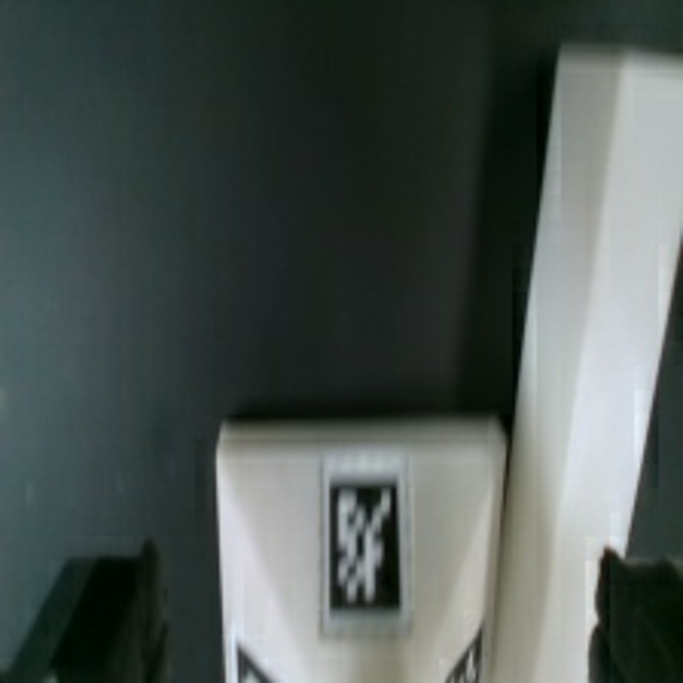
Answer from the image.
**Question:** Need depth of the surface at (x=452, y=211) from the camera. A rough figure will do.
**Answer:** About 14 centimetres

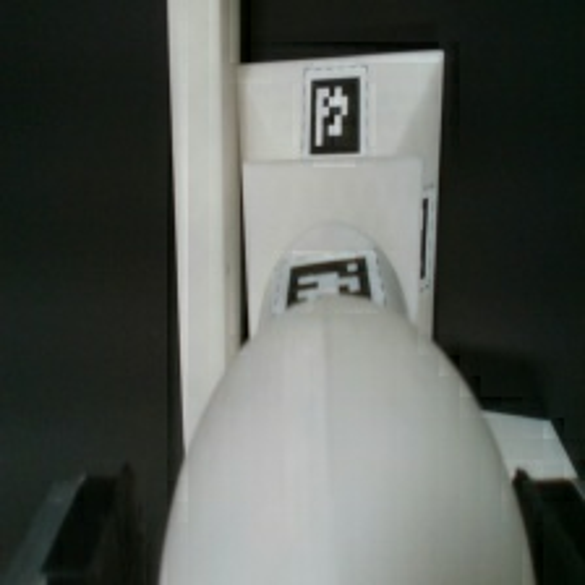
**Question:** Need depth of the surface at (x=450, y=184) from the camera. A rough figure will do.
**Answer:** About 18 centimetres

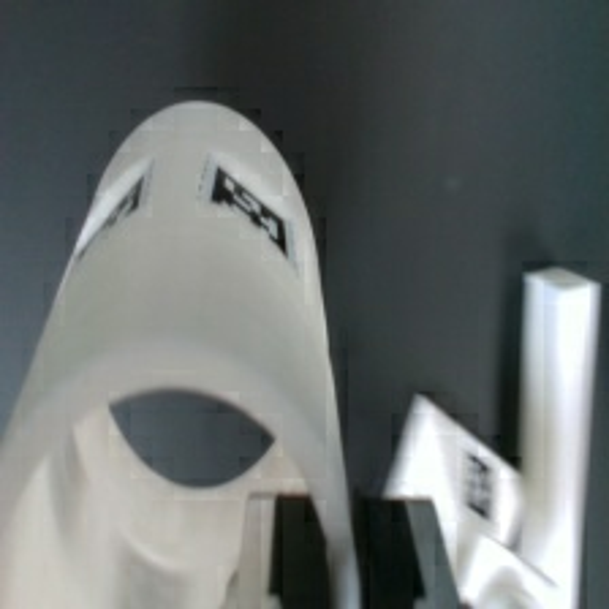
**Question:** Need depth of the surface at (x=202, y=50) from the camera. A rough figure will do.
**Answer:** About 22 centimetres

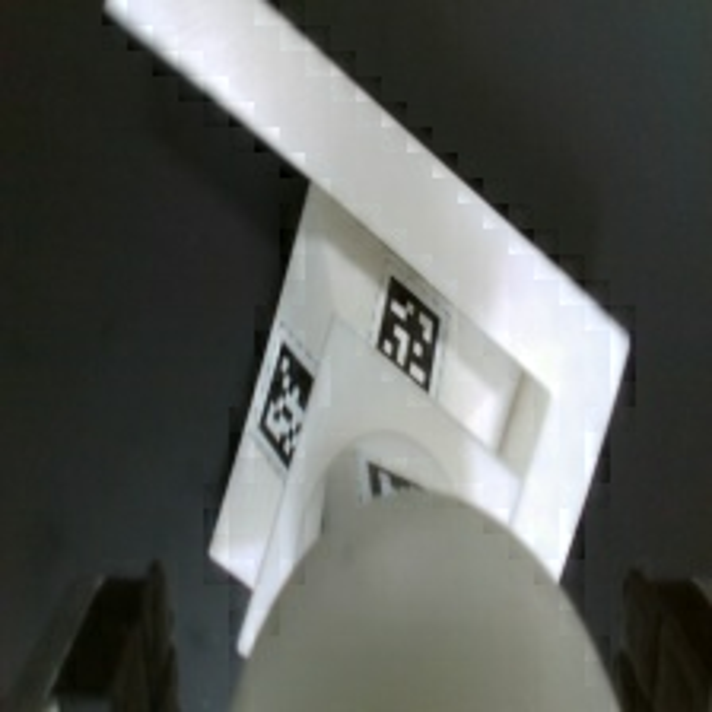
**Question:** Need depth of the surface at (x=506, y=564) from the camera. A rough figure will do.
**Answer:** About 7 centimetres

